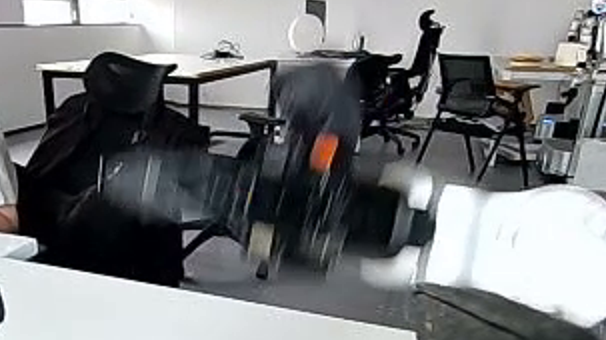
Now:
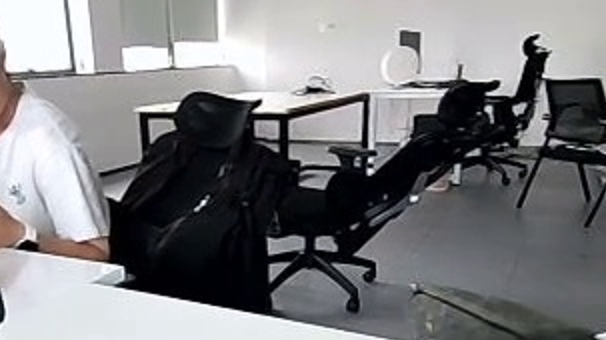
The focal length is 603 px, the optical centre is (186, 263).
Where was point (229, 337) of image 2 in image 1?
[152, 313]
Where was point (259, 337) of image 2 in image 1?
[183, 313]
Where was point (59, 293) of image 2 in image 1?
out of view
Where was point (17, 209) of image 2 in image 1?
out of view
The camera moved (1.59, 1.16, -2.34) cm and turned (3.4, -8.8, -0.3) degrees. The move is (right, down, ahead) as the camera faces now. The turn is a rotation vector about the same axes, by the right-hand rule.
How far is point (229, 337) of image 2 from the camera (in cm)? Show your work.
Match in image 1: (152, 313)
Lens distortion: small
Corrected for the turn = (152, 313) rotated by (-3.4, 8.8, 0.3) degrees = (245, 350)
Disparity in x = 245 - 229 = 16 px
Pixels from centre = 245 - 186 = 59 px
Depth = (focal length * move right - pixels from centre * move ahead) / disparity = (603 * 1.59 - 59 * (-2.34)) / 16 = (958.77 - (-138.06)) / 16 = 1096.83 / 16 = 68.6 cm
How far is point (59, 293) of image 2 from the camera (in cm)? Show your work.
Match in image 1: out of view, so can't triangulate
Depth by eye ~ 80.8 cm
